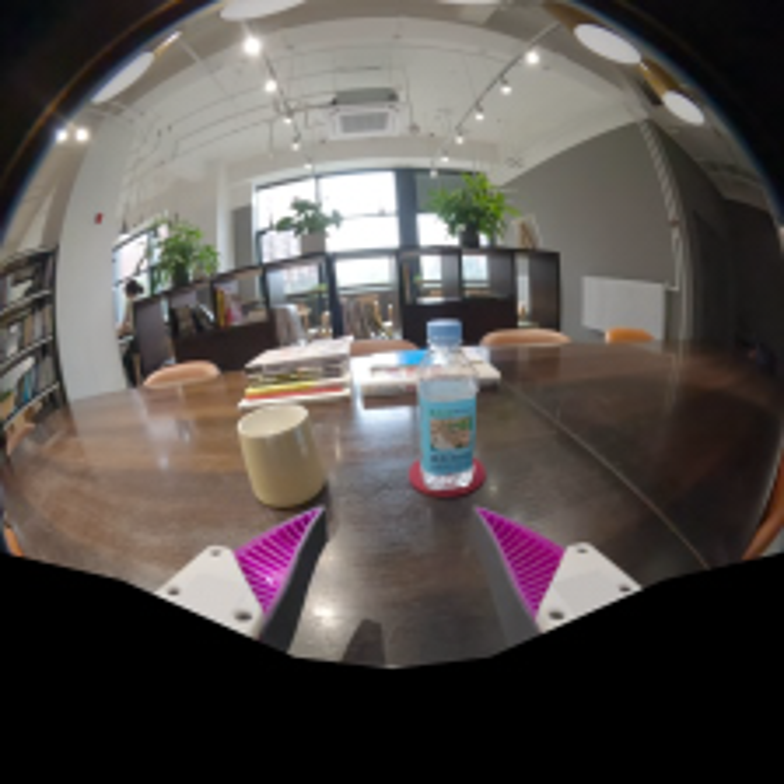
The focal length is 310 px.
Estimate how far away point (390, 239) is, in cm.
591.0
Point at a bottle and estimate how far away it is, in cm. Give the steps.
Pixel: (446, 386)
Edge pixels: (421, 404), (474, 404)
Apparent size = 474 - 421 = 53 px
Real size ≈ 5.1 cm
Distance = focal length × real size / apparent size = 310 × 5.1 / 53 = 29.8 cm
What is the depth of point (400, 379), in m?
0.61
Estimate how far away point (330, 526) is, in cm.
27.7
